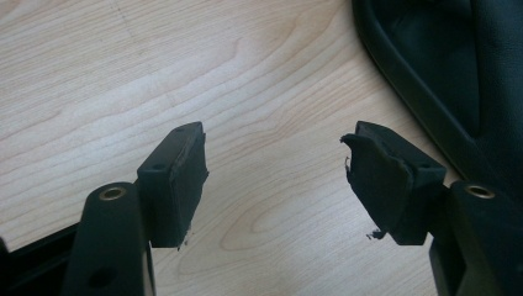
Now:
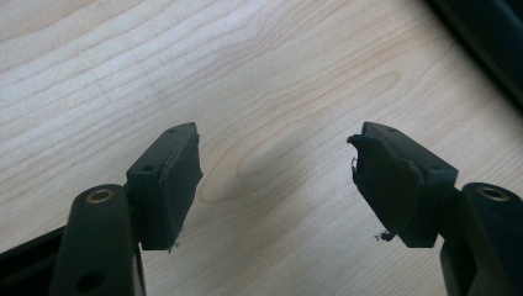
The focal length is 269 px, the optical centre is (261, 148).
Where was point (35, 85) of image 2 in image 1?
[114, 150]
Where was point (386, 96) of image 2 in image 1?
hidden
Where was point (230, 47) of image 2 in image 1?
[255, 133]
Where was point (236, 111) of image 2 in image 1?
[254, 182]
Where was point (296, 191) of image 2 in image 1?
[295, 248]
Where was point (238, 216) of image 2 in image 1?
[248, 264]
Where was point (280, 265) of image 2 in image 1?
out of view
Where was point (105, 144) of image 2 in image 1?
hidden
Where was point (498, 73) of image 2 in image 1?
[459, 170]
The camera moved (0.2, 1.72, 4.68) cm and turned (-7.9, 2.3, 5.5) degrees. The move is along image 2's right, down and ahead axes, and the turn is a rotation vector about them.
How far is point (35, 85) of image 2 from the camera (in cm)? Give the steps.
Match in image 1: (114, 150)
Lens distortion: small
With the camera's turn undone = (114, 150) rotated by (7.9, -2.3, -5.5) degrees = (98, 127)
Disparity in x = 98 − 35 = 63 px
Pixels from centre = 98 − 261 = -163 px
Depth = (focal length × move right − pixels from centre × move ahead) ÷ disparity = (269 × 0.2 − (-163) × 4.68) ÷ 63 = (53.8 − (-762.84)) ÷ 63 = 816.64 ÷ 63 = 13.0 cm
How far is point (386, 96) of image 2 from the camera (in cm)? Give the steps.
Match in image 1: hidden, so can't triangulate
Estimated depth ≈ 14.7 cm
